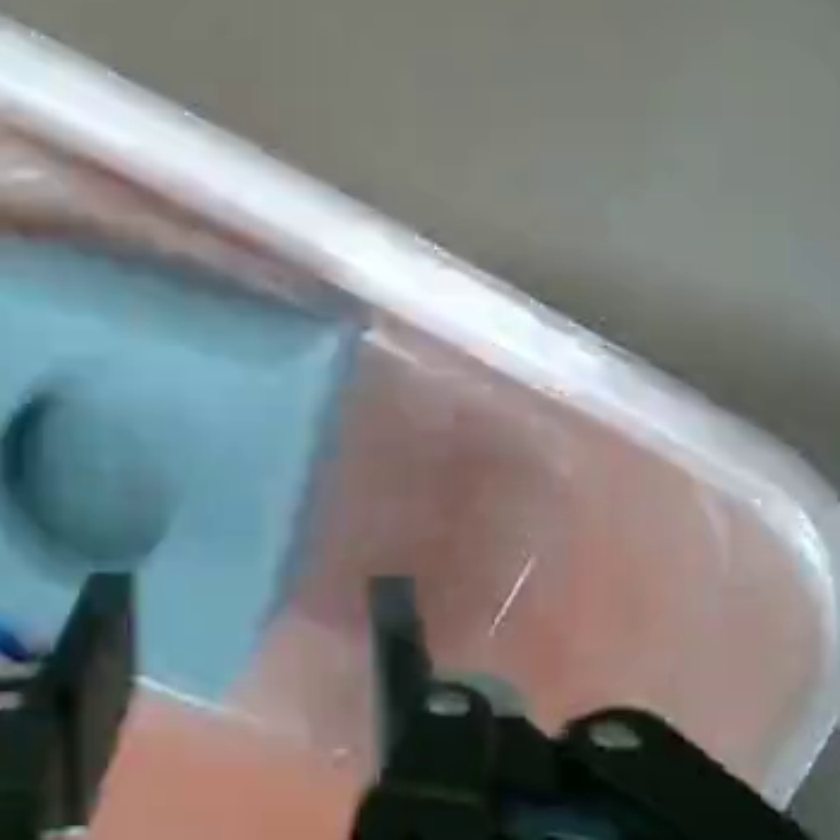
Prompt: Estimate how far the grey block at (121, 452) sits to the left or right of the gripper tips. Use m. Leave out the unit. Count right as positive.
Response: -0.047

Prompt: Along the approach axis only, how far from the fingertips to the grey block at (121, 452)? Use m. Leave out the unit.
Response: 0.115

